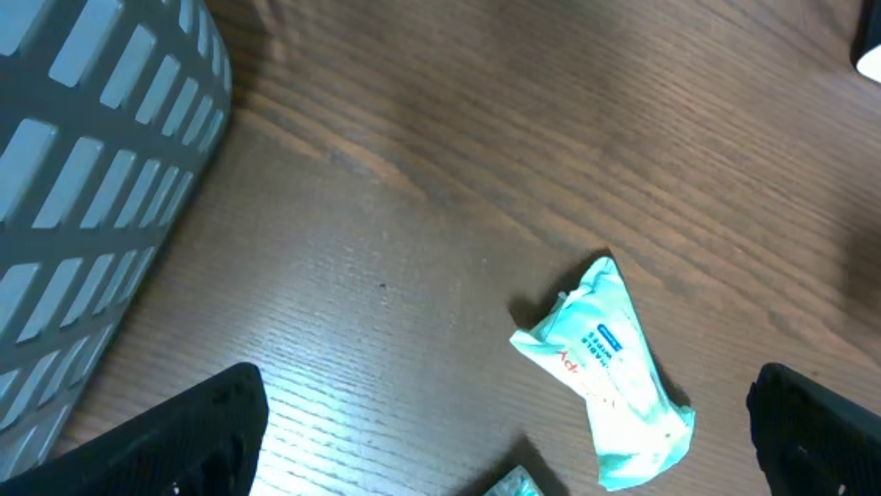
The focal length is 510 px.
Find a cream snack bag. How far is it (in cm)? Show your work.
Pixel: (587, 345)
Endpoints: (559, 297), (667, 467)
Size in the image = sqrt((667 - 559)^2 + (467 - 297)^2) = 201 px
Actual size ≈ 11.1 cm
Depth = focal length * actual size / size in the image = 510 * 11.1 / 201 = 28.2 cm
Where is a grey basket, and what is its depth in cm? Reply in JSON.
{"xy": [116, 74], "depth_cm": 13.4}
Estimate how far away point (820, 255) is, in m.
0.35
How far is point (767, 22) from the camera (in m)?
0.35
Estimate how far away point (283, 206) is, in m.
0.28
